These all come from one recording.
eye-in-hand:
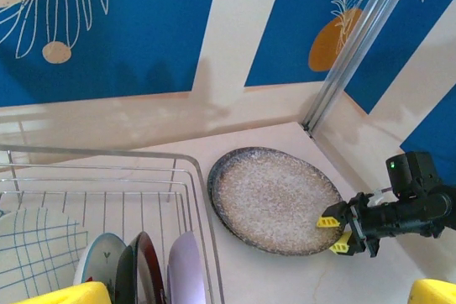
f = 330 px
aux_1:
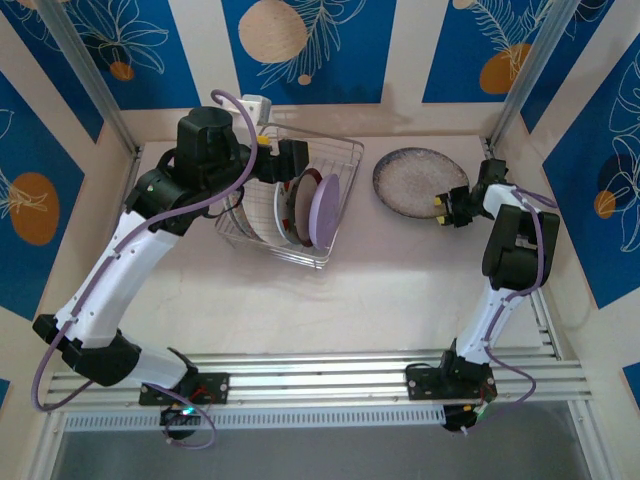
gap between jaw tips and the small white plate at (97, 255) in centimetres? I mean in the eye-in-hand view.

About 29.0 cm straight-line.

